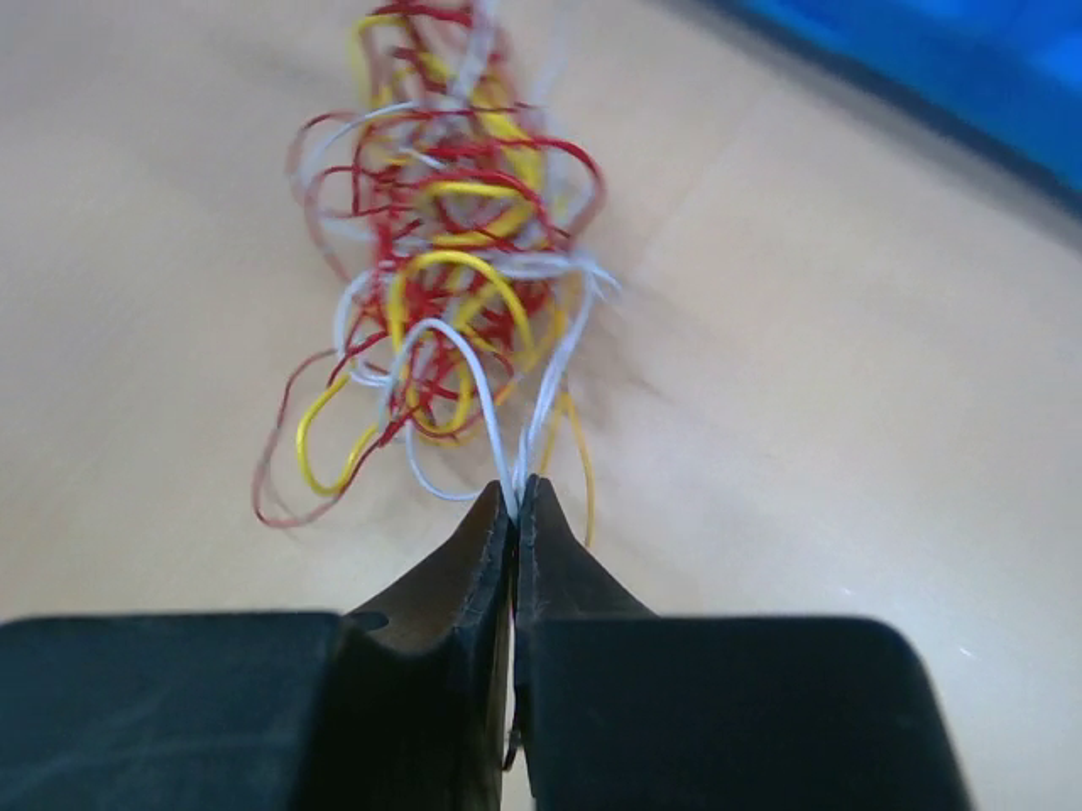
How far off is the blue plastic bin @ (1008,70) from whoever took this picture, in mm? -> approx. 189 mm
